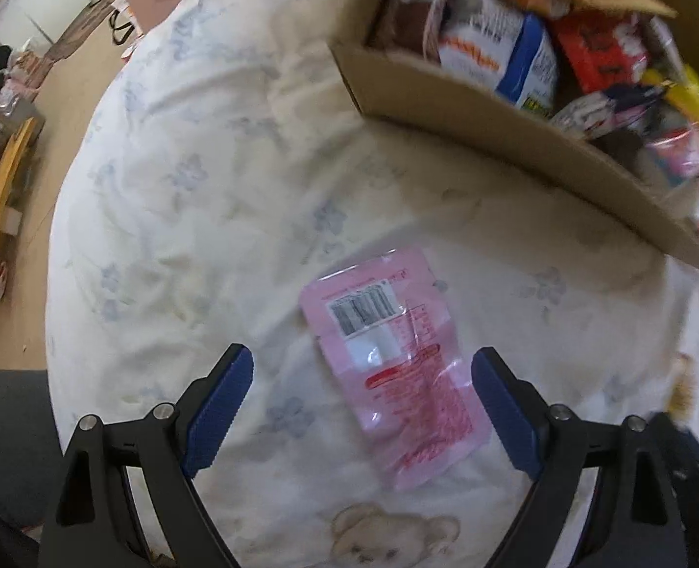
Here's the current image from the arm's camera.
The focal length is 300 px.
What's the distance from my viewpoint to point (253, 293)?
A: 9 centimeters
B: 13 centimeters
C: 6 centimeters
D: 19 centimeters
B: 13 centimeters
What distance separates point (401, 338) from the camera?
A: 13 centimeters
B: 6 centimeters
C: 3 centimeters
A: 13 centimeters
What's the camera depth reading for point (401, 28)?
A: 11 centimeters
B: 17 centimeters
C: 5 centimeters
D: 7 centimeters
D: 7 centimeters
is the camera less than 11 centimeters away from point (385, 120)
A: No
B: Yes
A: No
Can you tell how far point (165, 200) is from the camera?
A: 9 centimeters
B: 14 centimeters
B: 14 centimeters
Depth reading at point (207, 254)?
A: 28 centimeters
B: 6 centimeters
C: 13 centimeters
C: 13 centimeters
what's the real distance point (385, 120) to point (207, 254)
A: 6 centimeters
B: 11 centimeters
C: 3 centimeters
B: 11 centimeters
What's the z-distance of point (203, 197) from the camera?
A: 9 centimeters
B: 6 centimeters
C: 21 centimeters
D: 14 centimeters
D: 14 centimeters
